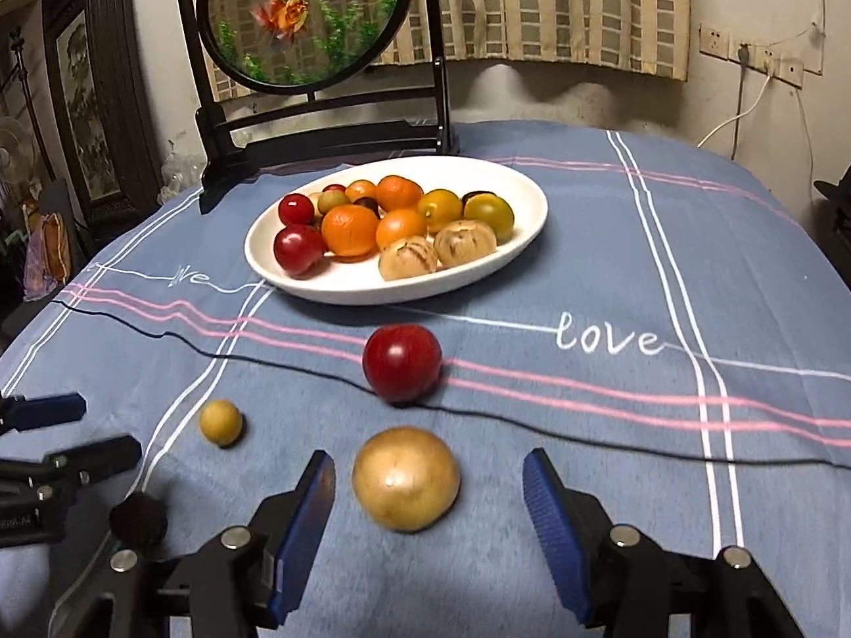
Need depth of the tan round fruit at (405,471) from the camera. approx. 15.5 centimetres
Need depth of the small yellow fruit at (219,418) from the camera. approx. 19.6 centimetres
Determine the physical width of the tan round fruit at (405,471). approx. 4.3 centimetres
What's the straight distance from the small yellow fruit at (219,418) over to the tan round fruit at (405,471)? approx. 11.3 centimetres
